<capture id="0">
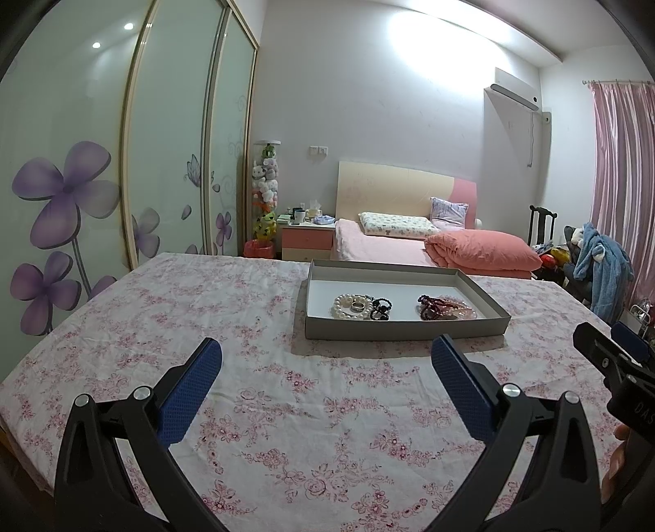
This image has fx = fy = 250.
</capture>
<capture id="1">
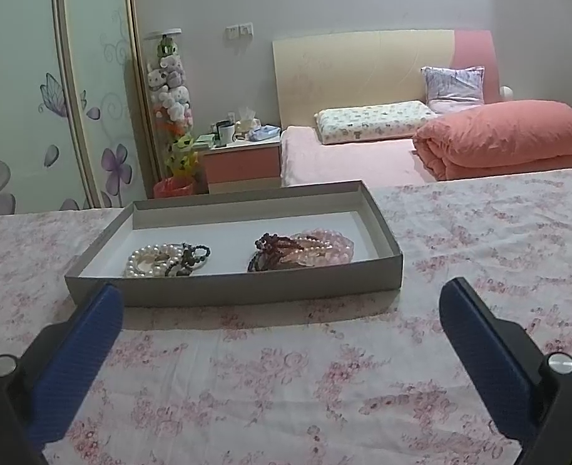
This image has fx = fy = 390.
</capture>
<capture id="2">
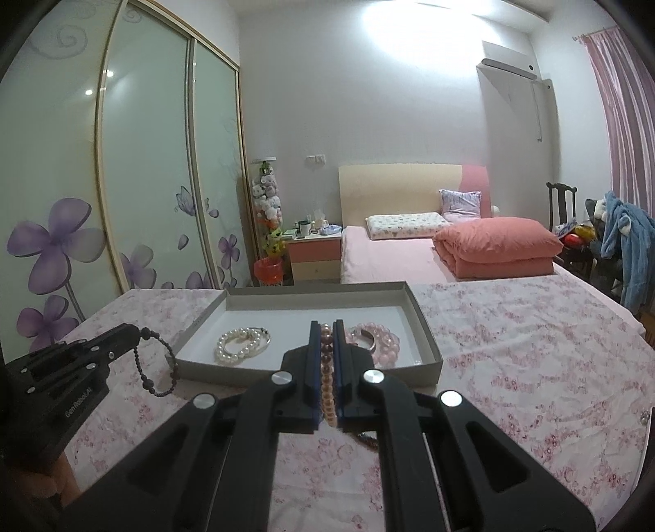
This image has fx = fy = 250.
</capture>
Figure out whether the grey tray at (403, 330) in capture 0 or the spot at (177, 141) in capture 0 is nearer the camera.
The grey tray at (403, 330) in capture 0
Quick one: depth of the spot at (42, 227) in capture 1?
Approximately 55.8 cm
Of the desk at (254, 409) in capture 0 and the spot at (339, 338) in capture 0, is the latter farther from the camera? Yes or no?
Yes
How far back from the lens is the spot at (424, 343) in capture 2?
Approximately 28.5 cm
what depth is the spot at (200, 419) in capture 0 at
Approximately 18.1 cm
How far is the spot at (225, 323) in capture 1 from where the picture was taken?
Approximately 32.6 cm
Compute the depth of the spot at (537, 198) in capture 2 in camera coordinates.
Approximately 202.0 cm
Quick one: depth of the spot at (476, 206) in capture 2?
Approximately 198.9 cm
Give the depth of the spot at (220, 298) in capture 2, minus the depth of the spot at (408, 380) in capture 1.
18.0 cm
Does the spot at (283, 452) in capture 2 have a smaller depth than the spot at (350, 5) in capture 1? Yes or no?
Yes
